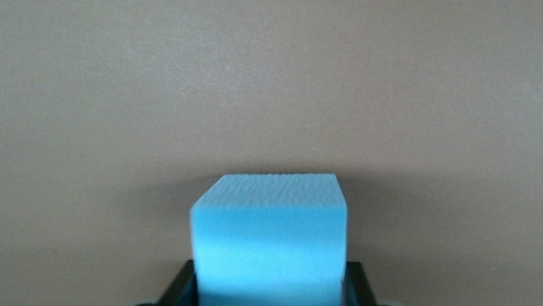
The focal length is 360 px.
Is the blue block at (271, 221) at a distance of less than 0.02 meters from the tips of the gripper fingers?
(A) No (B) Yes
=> (A)
